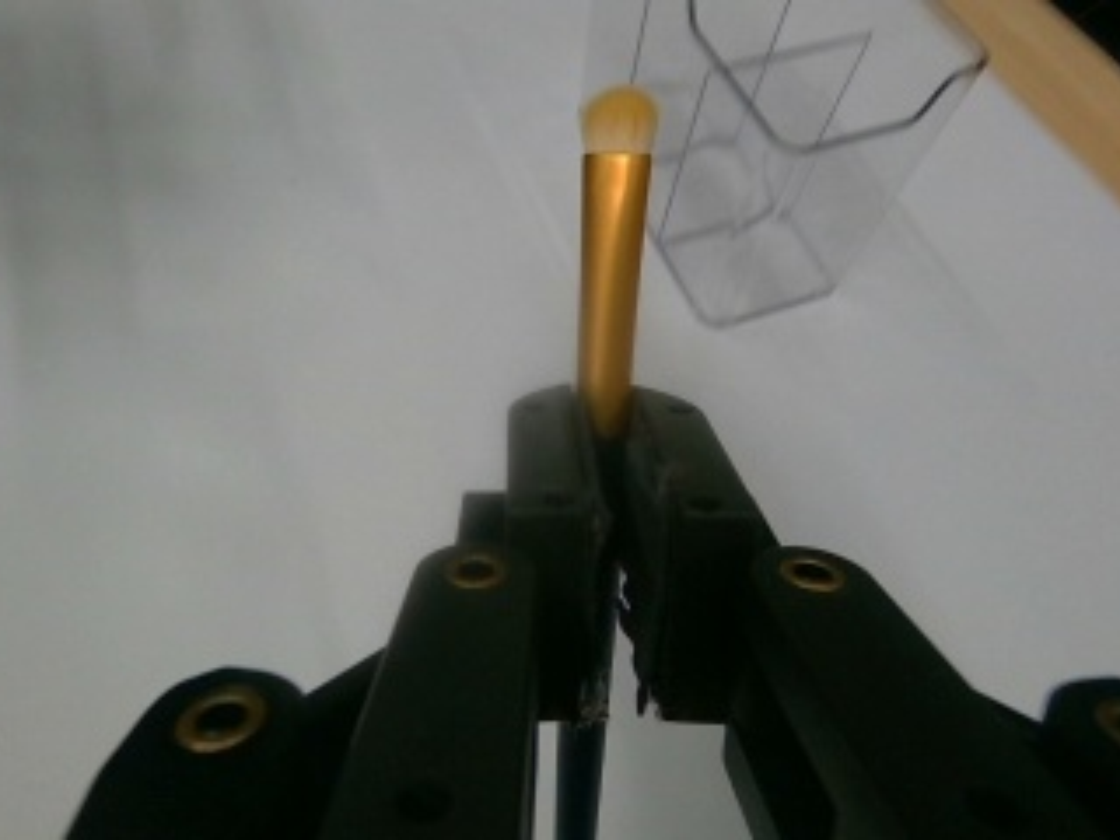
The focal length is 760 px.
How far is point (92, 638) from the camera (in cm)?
22.0
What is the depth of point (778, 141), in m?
0.21
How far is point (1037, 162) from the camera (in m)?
0.33
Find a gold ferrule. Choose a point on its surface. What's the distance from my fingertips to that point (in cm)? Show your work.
Where the fingertips would meet: pixel (583, 464), depth ≈ 11.2 cm
Gold ferrule: pixel (614, 173), depth ≈ 8.0 cm
Ahead = object depth − fingertip depth = 8.0 − 11.2 = -3.2 cm
Right of the fingertips ≈ 0.1 cm
Down from the fingertips ≈ -3.2 cm
Distance = √(ahead² + right² + down²) = √((-3.2)² + 0.1² + (-3.2)²) = 4.5 cm
